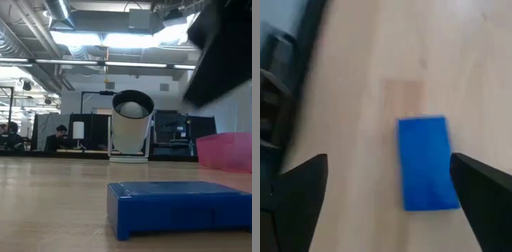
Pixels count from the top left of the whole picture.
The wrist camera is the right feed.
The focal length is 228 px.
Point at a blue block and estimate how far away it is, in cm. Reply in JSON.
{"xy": [428, 162], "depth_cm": 15.3}
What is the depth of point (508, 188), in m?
0.069
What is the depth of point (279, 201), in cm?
6.3
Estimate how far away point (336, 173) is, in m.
0.170
